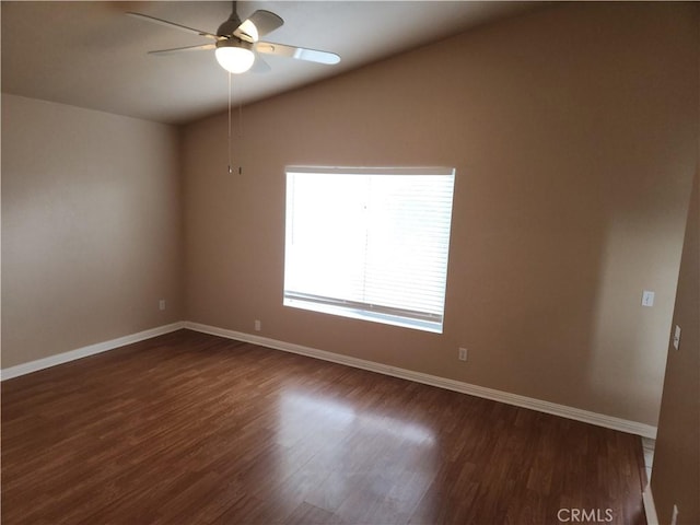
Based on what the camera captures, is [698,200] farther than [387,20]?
No

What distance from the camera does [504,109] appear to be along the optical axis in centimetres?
339

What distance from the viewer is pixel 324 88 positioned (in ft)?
13.5

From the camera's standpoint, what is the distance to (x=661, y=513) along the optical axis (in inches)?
80.7

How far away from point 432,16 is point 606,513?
3.47 metres

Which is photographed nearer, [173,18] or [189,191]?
[173,18]

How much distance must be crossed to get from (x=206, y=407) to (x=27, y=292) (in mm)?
2035

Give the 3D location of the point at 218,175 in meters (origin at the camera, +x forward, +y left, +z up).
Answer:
(4.86, 1.57, 1.04)

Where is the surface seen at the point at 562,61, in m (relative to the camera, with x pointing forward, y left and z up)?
(3.17, -1.66, 1.56)

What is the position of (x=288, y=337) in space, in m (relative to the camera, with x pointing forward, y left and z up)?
(4.64, 0.71, -0.85)

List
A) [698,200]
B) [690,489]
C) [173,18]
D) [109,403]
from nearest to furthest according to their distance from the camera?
[690,489], [698,200], [173,18], [109,403]

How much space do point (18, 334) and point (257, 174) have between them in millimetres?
2714

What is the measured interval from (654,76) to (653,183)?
2.49ft

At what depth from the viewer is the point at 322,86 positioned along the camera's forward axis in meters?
4.12

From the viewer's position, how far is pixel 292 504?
7.39 ft

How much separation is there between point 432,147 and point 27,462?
148 inches

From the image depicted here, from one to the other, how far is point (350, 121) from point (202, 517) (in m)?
3.41

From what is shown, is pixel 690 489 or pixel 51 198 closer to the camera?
pixel 690 489

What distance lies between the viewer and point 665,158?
115 inches

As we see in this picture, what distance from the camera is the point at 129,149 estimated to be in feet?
14.7

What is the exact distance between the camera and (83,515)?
2121mm

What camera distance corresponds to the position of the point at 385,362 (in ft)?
13.5

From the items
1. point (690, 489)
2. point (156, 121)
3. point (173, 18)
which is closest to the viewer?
point (690, 489)
